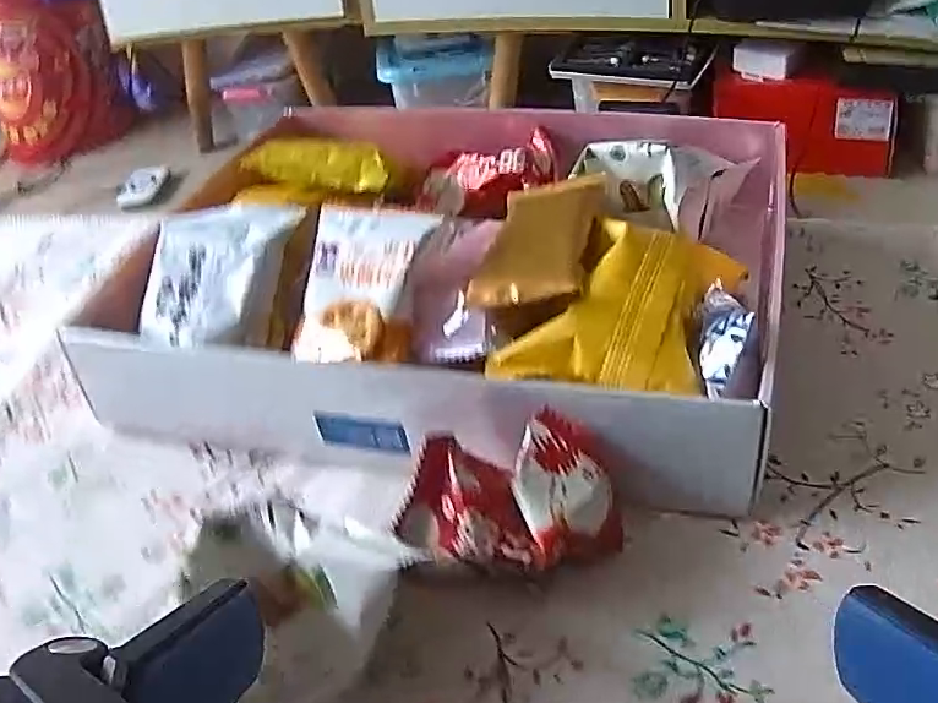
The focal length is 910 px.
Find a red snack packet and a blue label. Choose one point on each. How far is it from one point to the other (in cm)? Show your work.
Red snack packet: at (562, 484), depth ≈ 25.3 cm
Blue label: at (338, 429), depth ≈ 28.9 cm
Offset across the image ≈ 7.3 cm
Depth offset = 28.9 − 25.3 = 3.6 cm
Distance = √(offset across the image² + depth offset²) = √(7.3² + 3.6²) = 8.1 cm
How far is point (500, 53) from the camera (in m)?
1.081
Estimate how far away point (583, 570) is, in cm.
26.5
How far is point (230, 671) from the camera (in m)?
0.112
